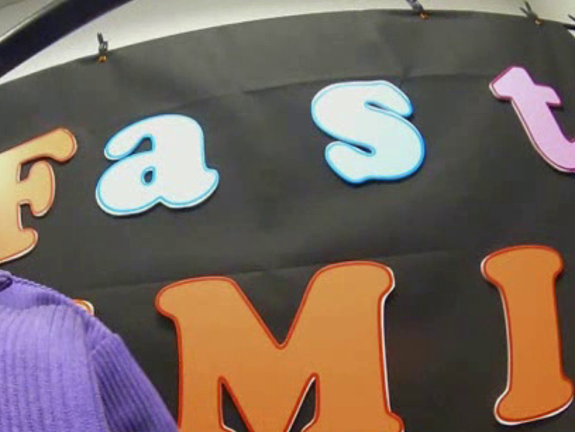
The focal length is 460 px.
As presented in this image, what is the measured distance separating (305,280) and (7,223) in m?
0.646

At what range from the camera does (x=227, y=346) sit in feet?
2.261

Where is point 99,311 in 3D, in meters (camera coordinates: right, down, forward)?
(-0.329, 0.190, 0.732)

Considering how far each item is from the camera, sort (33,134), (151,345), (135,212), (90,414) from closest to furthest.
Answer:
1. (90,414)
2. (151,345)
3. (135,212)
4. (33,134)

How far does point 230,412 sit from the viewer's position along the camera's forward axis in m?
0.643

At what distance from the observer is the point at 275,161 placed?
0.851 metres

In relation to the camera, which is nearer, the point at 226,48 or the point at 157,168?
the point at 157,168

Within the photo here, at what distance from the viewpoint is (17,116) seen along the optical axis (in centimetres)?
101.2

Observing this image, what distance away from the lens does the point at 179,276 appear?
75.4cm

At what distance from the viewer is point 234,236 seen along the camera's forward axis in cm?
78.2

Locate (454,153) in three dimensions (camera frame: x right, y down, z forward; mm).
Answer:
(327, -141, 824)

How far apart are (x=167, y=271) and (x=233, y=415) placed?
0.301 meters

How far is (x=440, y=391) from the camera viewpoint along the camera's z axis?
63.8 cm

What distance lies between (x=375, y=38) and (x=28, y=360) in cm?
107.4

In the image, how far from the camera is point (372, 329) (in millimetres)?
689

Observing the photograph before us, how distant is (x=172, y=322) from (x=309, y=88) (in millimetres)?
600

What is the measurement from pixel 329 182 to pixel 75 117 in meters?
0.617

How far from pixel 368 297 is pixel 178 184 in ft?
1.380

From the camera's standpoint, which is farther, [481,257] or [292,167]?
[292,167]

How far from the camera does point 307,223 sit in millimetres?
781

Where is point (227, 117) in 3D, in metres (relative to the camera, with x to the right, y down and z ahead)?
(-0.111, -0.228, 0.915)

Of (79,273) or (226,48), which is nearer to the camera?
(79,273)

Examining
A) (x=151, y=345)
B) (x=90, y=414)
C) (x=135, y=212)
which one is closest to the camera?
(x=90, y=414)
